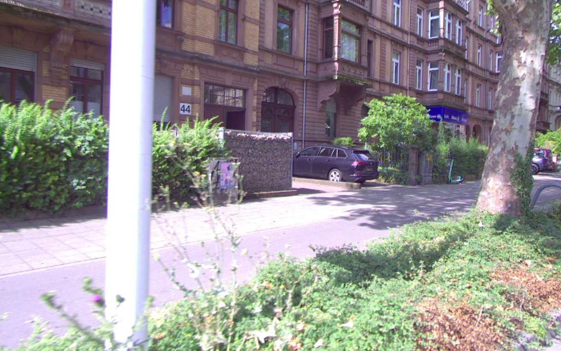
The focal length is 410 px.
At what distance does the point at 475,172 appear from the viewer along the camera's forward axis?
2095 cm

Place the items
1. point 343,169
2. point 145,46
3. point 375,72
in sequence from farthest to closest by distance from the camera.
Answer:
point 375,72 → point 343,169 → point 145,46

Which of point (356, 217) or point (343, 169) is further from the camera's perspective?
point (343, 169)

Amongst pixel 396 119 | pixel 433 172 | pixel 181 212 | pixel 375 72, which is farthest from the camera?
pixel 375 72

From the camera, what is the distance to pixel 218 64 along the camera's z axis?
16057mm

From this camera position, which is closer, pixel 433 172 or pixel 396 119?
pixel 433 172

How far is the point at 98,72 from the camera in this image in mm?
13977

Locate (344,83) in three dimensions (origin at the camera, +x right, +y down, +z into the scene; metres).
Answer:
(3.41, -4.66, 21.10)

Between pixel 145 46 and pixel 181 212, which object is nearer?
pixel 145 46

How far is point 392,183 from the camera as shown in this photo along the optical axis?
55.0 feet

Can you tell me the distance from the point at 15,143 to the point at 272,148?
6099 mm

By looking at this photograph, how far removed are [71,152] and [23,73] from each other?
6.46 metres

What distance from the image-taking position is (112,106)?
13.3m

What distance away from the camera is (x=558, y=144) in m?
38.3

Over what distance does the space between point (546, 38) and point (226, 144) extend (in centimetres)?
685

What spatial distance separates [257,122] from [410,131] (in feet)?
22.1

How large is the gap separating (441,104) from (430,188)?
15828 mm

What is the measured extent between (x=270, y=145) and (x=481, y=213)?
6.04 metres

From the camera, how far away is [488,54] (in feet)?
126

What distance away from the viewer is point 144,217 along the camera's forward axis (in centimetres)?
757

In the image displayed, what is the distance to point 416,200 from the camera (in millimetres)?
11296

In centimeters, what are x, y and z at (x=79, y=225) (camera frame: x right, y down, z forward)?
(-325, 78, 669)

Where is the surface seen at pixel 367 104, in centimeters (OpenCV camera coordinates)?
(441, -343, 2020)
